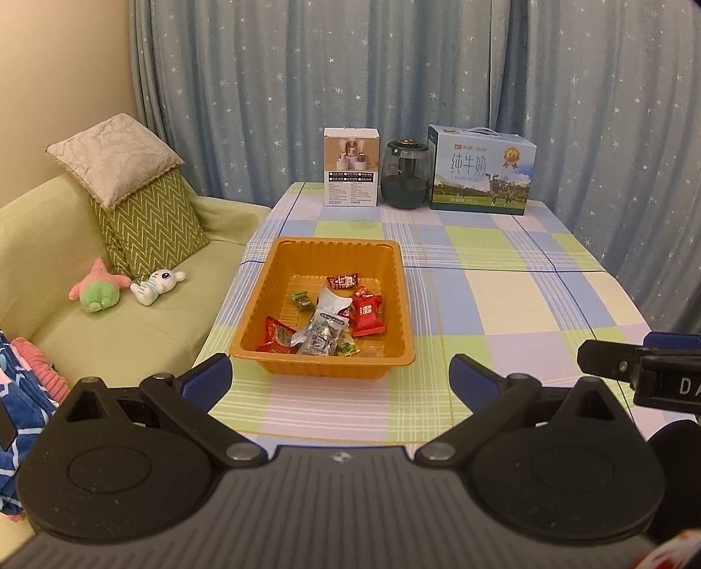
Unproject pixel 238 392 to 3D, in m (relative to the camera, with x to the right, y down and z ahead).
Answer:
(-0.142, 0.139, 0.391)

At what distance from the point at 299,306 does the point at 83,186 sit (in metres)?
1.01

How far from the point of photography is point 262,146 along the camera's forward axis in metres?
1.24

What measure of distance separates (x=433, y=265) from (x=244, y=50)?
1123 mm

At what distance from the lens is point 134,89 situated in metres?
1.17

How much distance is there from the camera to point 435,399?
0.39 metres

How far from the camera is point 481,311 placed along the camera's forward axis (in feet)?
1.71

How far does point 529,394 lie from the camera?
0.266 feet

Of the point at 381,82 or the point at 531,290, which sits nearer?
the point at 531,290

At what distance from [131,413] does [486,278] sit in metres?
0.61

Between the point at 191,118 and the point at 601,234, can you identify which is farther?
the point at 191,118

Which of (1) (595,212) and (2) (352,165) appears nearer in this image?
(2) (352,165)

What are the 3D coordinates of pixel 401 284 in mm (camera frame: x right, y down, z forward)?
(74, 0, 473)

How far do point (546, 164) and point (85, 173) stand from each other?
157.5cm

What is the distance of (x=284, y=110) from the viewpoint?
1.08 meters

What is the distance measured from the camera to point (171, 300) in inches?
39.97

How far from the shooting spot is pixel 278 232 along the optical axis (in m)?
0.71

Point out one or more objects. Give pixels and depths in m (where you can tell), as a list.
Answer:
- white torn pouch [332, 301]: 0.494 m
- checked tablecloth [505, 301]: 0.540 m
- clear packet [324, 336]
